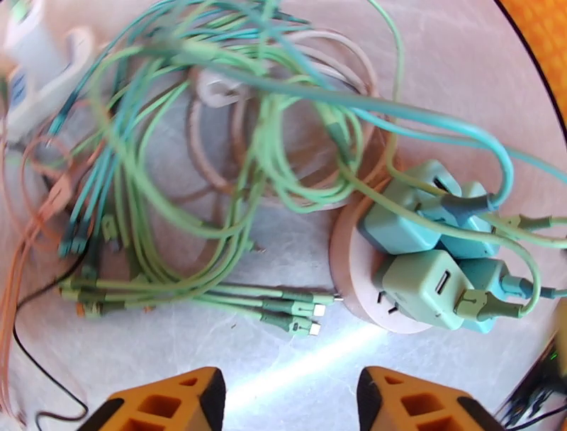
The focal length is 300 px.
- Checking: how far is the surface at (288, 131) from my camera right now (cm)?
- Roughly 17.8 cm from the viewpoint.
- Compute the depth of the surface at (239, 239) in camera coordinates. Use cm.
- I'd say 16.2 cm.
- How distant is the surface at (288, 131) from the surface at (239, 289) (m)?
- Around 0.098 m, point to point.
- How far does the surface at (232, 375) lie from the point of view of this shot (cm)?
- Somewhere near 16.2 cm.
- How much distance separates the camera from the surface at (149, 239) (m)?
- 0.152 m, roughly.
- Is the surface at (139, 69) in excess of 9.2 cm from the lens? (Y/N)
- Y
